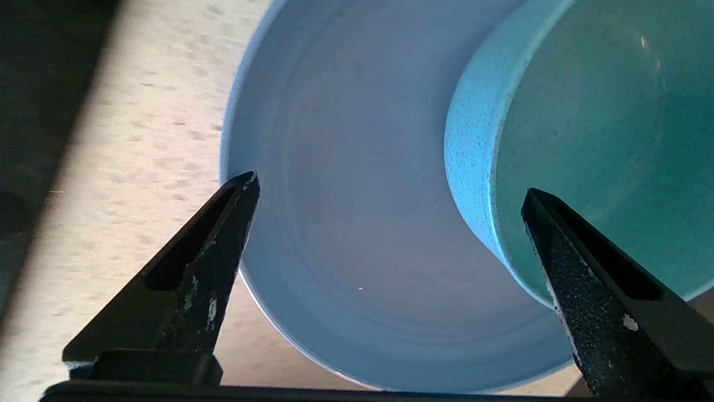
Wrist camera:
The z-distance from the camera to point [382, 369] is 168 millimetres.
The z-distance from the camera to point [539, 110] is 157 millimetres.
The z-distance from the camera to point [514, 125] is 157 millimetres.
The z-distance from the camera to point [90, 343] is 64 millimetres.
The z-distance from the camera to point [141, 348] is 63 millimetres.
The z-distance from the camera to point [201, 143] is 135 millimetres.
